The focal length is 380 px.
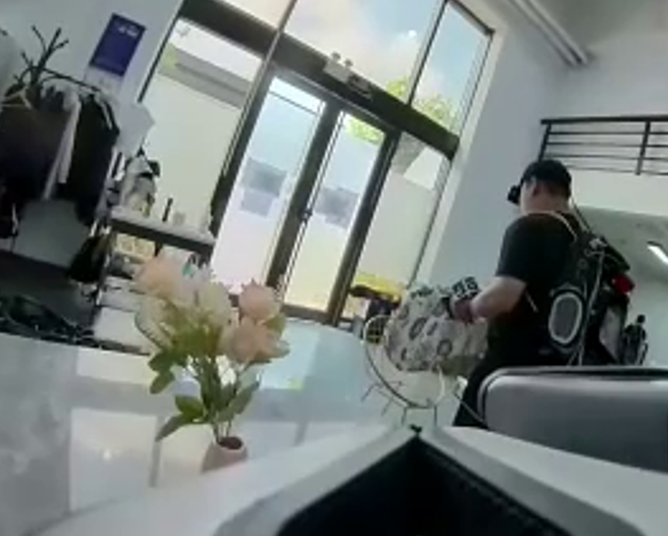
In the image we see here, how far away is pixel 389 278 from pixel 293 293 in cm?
116.1

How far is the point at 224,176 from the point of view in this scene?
11.544 ft

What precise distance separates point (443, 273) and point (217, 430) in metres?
4.298

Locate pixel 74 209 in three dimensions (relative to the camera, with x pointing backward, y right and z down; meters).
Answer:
(-2.684, -1.948, -0.399)

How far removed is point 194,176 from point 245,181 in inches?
18.58

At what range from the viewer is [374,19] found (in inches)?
145.28

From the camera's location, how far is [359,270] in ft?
14.073

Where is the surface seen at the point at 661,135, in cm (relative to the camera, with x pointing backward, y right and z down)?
(-320.4, 366.2, -147.6)

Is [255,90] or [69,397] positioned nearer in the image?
[69,397]

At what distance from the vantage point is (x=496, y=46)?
417.3 cm

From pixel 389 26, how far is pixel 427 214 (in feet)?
7.401

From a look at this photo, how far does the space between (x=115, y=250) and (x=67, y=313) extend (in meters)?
0.603

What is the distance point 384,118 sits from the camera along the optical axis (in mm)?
3963

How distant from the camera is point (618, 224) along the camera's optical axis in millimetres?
3971

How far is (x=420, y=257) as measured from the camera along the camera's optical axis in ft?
15.004

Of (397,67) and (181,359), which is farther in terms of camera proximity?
(397,67)

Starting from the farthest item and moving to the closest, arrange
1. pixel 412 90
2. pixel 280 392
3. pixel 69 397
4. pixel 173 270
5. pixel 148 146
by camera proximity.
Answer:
pixel 412 90 > pixel 148 146 > pixel 280 392 > pixel 69 397 > pixel 173 270

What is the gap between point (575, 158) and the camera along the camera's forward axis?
4.166m

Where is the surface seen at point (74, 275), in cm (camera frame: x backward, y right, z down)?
(-270.1, -193.1, 8.1)

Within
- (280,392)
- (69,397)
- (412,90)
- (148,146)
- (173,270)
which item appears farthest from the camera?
(412,90)

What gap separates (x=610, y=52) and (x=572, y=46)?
545mm

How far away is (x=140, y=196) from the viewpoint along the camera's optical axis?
2.715m

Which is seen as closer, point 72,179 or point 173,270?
point 173,270
